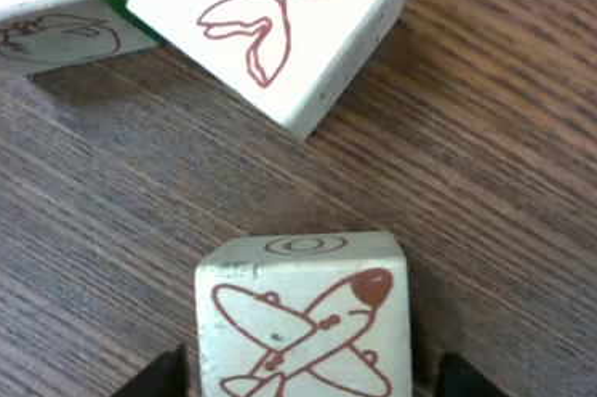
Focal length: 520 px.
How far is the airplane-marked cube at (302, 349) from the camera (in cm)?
7.5
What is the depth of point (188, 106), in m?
0.103
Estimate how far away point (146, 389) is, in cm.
7.6
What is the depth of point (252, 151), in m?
0.103
